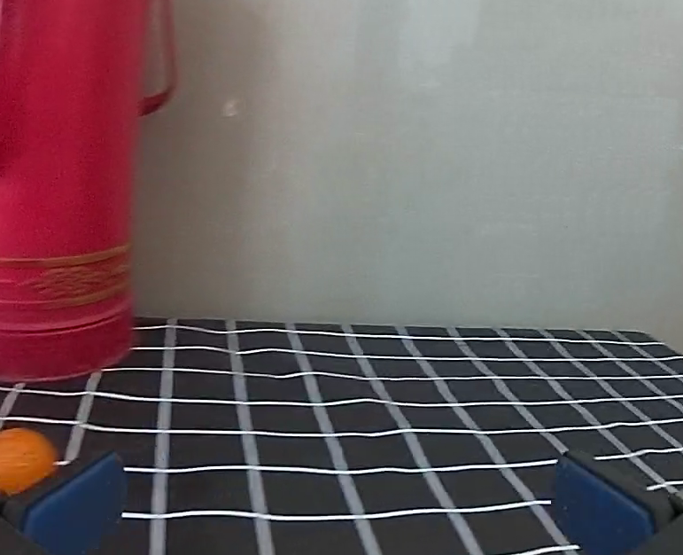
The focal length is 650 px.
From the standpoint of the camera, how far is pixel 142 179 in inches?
19.09

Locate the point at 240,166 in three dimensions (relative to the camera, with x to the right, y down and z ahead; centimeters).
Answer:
(-7.8, -8.6, 50.1)

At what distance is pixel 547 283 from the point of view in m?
0.588

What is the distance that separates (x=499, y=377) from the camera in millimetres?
465

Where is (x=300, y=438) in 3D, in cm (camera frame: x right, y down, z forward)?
(-2.2, 8.6, 34.7)

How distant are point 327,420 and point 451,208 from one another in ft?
0.809

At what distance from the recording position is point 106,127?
363 millimetres

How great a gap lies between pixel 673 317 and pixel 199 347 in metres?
0.488

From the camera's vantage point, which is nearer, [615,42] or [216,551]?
[216,551]

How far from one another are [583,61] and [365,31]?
204 mm

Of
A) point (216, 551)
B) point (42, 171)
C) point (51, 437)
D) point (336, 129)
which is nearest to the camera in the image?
point (216, 551)

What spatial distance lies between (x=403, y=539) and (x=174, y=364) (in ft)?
0.674

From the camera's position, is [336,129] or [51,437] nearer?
[51,437]

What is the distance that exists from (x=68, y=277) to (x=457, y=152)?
0.327 m

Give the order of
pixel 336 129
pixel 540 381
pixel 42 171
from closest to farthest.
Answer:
pixel 42 171
pixel 540 381
pixel 336 129

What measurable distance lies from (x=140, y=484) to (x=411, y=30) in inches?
15.62

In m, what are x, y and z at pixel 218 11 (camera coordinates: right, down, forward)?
(-0.093, -0.203, 0.468)

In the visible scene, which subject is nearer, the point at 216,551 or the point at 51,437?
the point at 216,551

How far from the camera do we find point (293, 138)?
50.6 cm

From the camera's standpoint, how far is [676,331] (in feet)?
2.108

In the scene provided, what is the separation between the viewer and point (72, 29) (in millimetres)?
324

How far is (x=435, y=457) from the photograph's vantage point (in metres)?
0.346

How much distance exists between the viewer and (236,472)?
30.5 cm
